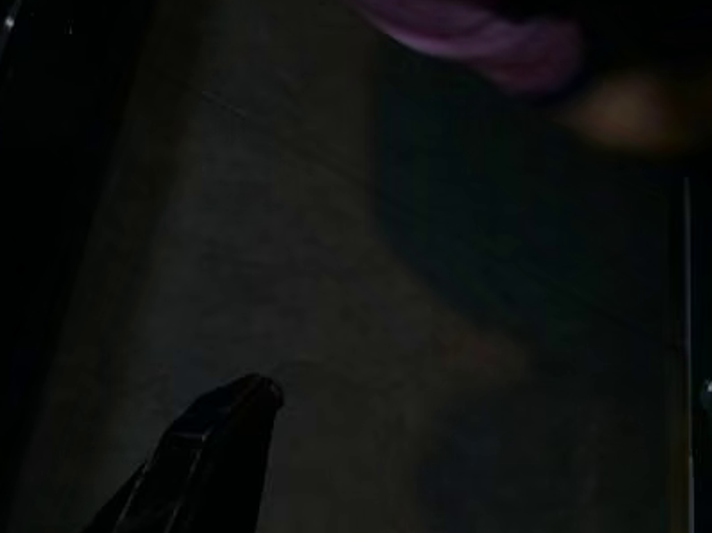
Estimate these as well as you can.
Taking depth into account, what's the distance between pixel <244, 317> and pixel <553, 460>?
Roughly 36.0 centimetres in a straight line.
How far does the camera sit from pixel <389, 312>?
59.0 centimetres from the camera.
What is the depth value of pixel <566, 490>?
Depth: 69.5 centimetres.
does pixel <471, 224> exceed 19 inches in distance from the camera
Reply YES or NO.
YES
